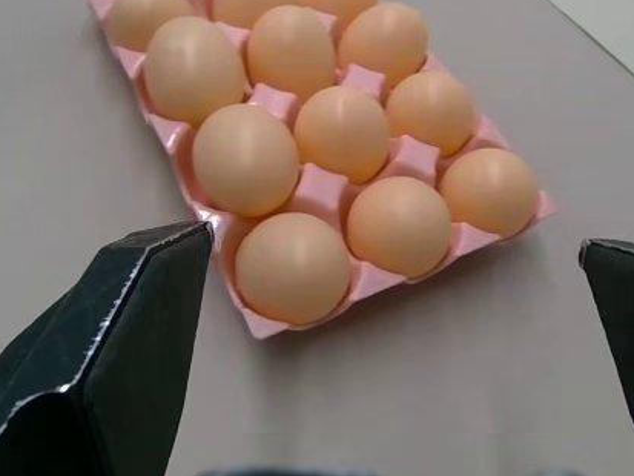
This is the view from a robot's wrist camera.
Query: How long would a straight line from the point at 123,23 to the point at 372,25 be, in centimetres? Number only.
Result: 11.1
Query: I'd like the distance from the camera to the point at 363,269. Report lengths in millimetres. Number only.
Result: 215
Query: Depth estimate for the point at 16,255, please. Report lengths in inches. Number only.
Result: 9.4
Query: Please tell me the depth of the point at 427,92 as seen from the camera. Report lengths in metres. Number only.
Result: 0.256
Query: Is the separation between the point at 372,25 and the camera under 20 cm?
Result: nope
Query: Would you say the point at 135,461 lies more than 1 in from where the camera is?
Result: yep
